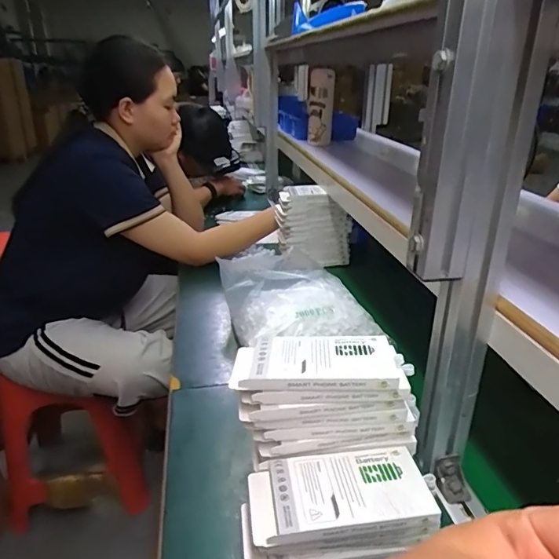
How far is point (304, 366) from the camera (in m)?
0.433
